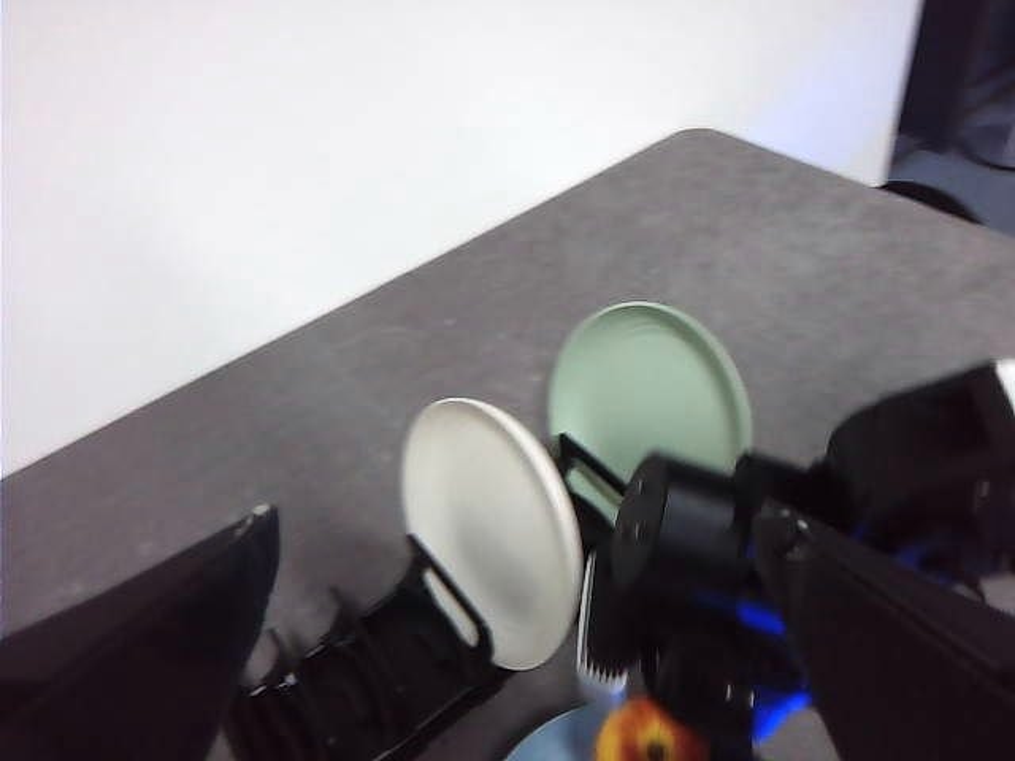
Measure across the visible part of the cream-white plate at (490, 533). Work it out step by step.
Actual span ≈ 19.9 cm
Edge pixels: (438, 402), (551, 655)
Apparent span = √((551 − 438)² + (655 − 402)²) = 277 px
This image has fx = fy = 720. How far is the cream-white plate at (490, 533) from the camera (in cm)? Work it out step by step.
Distance from the camera = focal length × actual span ÷ apparent span = 720 × 19.9 ÷ 277 = 51.7 cm
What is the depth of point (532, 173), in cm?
103.7
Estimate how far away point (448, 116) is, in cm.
90.2
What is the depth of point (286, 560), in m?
0.658
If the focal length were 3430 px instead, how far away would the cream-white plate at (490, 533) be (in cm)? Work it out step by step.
Distance from the camera = focal length × actual span ÷ apparent span = 3430 × 19.9 ÷ 277 = 246.4 cm
